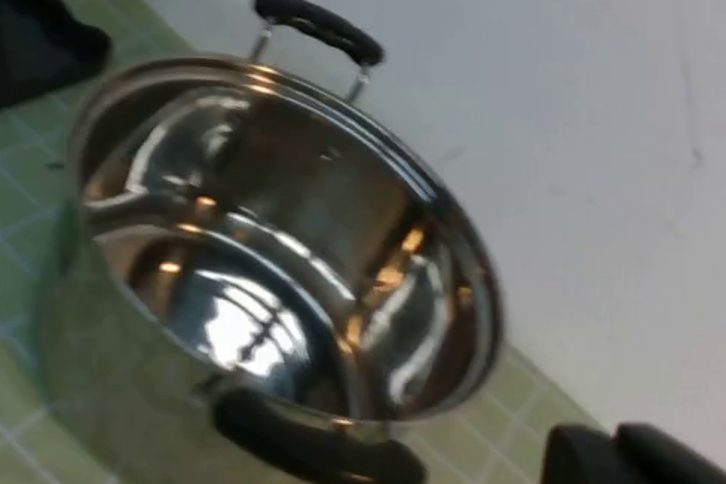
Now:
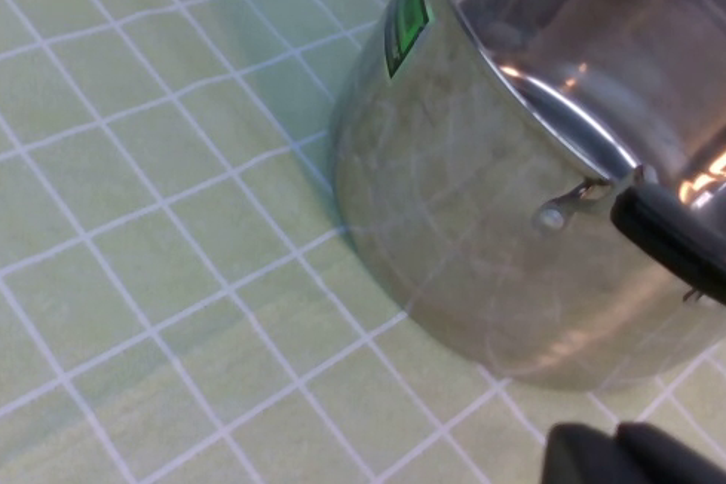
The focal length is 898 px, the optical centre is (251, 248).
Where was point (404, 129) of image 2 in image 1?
[84, 325]
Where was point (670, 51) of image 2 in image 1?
[318, 204]
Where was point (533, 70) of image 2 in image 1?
[211, 225]
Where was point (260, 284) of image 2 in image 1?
out of view
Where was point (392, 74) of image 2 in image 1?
[64, 277]
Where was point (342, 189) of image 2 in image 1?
[45, 367]
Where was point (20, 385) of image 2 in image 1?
out of view
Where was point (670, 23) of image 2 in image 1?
[314, 183]
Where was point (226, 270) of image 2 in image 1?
out of view
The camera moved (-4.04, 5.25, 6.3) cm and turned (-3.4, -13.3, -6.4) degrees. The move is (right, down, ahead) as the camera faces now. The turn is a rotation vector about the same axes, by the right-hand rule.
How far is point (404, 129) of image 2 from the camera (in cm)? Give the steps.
Same point in image 1: (84, 325)
Lens distortion: small
Corrected for the turn = (84, 325) rotated by (3.4, 13.3, 6.4) degrees = (290, 263)
Parallax in y = 263 - 129 = 134 px
Pixels from centre = 263 - 248 = 15 px
Depth = (focal length * move down - pixels from centre * move ahead) / parallax = (898 * 5.25 - 15 * 6.3) / 134 = (4714.5 - 94.5) / 134 = 4620 / 134 = 34.5 cm
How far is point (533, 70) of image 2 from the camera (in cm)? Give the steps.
Same point in image 1: (211, 225)
Lens distortion: small
Corrected for the turn = (211, 225) rotated by (3.4, 13.3, 6.4) degrees = (427, 178)
Parallax in y = 178 - 70 = 108 px
Pixels from centre = 178 - 248 = -70 px
Depth = (focal length * move down - pixels from centre * move ahead) / parallax = (898 * 5.25 - (-70) * 6.3) / 108 = (4714.5 - (-441)) / 108 = 5155.5 / 108 = 47.7 cm
